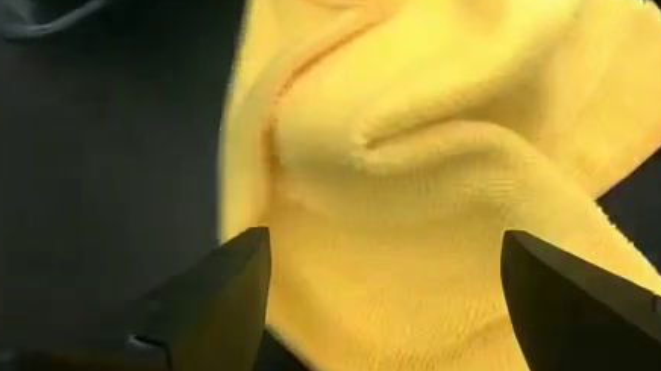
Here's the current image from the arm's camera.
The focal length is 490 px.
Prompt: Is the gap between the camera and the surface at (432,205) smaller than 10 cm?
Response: No.

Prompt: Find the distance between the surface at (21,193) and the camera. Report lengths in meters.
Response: 0.185 m.

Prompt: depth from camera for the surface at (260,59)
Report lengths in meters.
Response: 0.179 m.

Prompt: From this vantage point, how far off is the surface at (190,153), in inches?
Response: 7.4 in.

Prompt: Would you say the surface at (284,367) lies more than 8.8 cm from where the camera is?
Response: Yes.

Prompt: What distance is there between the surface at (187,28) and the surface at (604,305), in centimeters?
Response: 18.3 cm.

